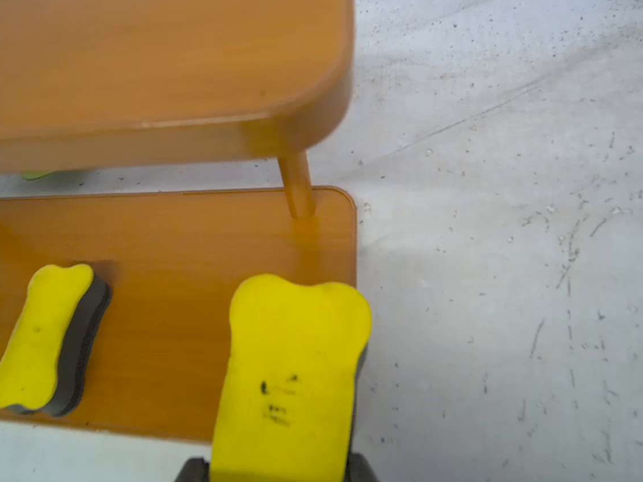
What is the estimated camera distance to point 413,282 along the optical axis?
0.210 meters

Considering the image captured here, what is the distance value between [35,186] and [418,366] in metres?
0.290

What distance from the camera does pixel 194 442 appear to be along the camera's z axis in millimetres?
169

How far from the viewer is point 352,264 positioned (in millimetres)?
207

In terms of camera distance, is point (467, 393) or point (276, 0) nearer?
point (276, 0)

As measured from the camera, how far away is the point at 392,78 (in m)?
0.293

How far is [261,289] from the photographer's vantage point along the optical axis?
0.104 m

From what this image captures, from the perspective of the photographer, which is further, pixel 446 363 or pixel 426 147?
pixel 426 147

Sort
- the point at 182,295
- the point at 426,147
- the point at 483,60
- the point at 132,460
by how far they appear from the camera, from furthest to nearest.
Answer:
the point at 483,60 → the point at 426,147 → the point at 182,295 → the point at 132,460

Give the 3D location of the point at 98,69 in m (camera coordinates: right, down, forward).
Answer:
(-0.049, -0.035, 0.081)

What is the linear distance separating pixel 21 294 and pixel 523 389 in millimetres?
273

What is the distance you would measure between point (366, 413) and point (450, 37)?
0.865ft

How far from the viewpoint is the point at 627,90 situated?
267mm

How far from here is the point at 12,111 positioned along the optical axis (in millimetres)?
77

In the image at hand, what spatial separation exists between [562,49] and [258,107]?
298mm

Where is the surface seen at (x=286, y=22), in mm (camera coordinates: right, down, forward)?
(-8, -42, 81)

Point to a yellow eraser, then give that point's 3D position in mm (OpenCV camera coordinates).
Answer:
(292, 350), at (-8, 26, 96)

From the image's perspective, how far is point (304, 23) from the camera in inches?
3.14
